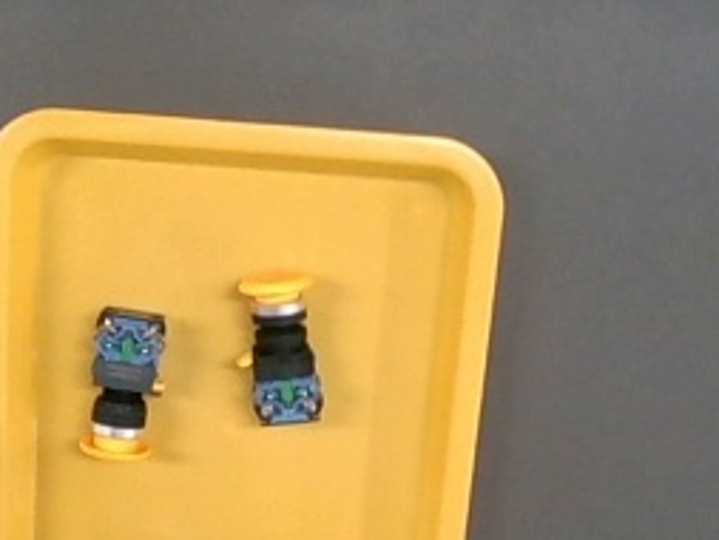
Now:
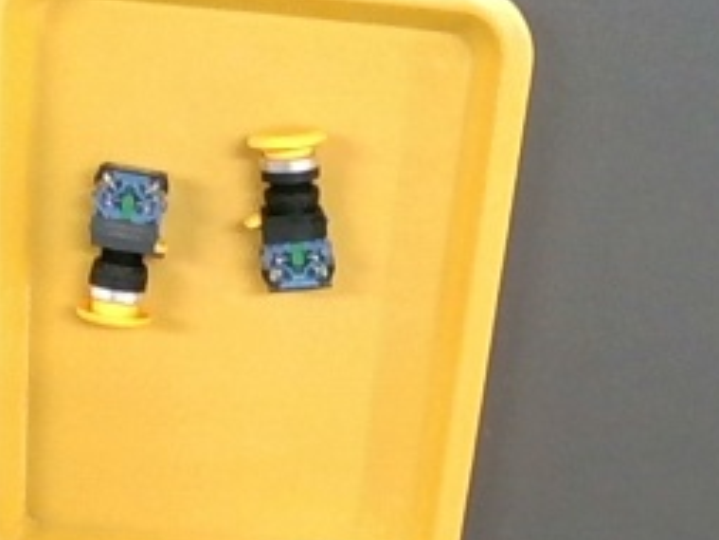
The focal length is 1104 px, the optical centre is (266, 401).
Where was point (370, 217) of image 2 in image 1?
[356, 353]
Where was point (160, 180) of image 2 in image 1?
[157, 323]
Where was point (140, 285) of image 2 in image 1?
[139, 421]
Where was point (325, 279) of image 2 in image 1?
[314, 413]
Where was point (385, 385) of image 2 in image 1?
[374, 510]
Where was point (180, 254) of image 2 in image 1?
[177, 391]
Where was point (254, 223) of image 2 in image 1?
[246, 361]
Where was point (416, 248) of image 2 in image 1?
[400, 381]
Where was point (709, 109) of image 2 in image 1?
[673, 247]
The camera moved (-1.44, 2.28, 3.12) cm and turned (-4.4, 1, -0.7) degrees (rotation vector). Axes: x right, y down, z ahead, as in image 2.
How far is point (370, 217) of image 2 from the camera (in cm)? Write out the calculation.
In image 1: (356, 353)
Lens distortion: small
With the camera's turn undone = (356, 353) rotated by (4.4, -1, 0.7) degrees = (338, 269)
Disparity in y = 269 − 217 = 52 px
Pixels from centre = 269 − 401 = -132 px
Depth = (focal length × move down − pixels from centre × move ahead) / disparity = (1104 × 2.28 − (-132) × 3.12) / 52 = (2517.12 − (-411.84)) / 52 = 2928.96 / 52 = 56.3 cm
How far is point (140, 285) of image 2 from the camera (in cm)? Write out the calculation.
In image 1: (139, 421)
Lens distortion: small
With the camera's turn undone = (139, 421) rotated by (4.4, -1, 0.7) degrees = (119, 334)
Disparity in y = 334 − 285 = 49 px
Pixels from centre = 334 − 401 = -67 px
Depth = (focal length × move down − pixels from centre × move ahead) / disparity = (1104 × 2.28 − (-67) × 3.12) / 49 = (2517.12 − (-209.04)) / 49 = 2726.16 / 49 = 55.6 cm
